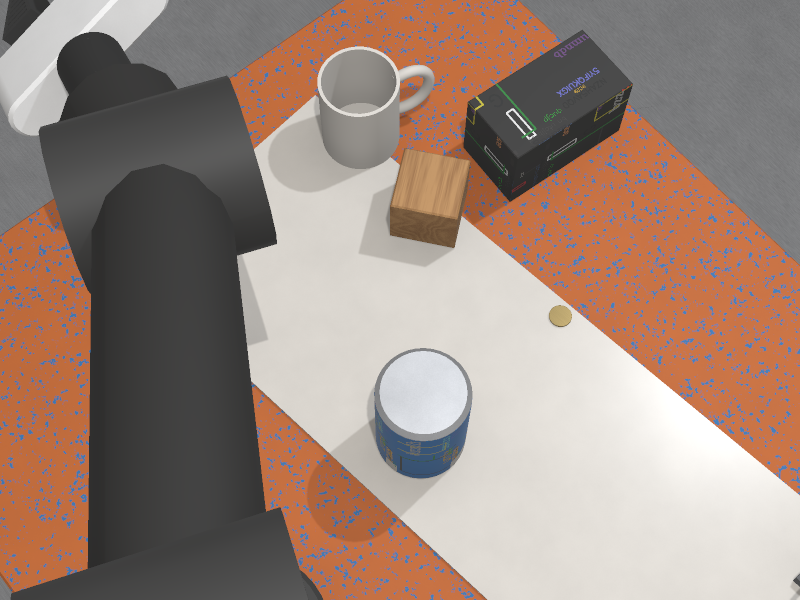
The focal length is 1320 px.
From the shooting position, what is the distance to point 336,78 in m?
1.16

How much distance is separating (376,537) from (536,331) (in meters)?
0.22

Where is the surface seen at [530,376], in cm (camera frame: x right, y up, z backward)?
(11.0, -6.4, -111.1)

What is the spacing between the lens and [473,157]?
1.19 metres

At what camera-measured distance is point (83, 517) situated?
41.87 inches

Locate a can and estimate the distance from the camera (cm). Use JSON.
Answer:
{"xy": [422, 412], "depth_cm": 98.2}

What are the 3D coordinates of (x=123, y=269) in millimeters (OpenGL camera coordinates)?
(-131, 14, -623)

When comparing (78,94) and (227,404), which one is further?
(78,94)

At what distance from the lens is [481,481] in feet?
3.53

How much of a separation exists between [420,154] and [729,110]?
1053 mm

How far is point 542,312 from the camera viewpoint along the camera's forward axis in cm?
113.4

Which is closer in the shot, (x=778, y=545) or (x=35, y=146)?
(x=778, y=545)

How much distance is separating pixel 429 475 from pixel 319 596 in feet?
0.44

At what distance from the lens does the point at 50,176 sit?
67.2 cm

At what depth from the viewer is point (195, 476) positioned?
0.53 m

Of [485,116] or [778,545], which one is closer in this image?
[778,545]

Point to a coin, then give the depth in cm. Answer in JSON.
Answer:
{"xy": [560, 316], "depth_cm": 113.1}

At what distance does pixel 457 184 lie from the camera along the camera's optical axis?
1118mm

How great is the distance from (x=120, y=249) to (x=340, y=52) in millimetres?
538
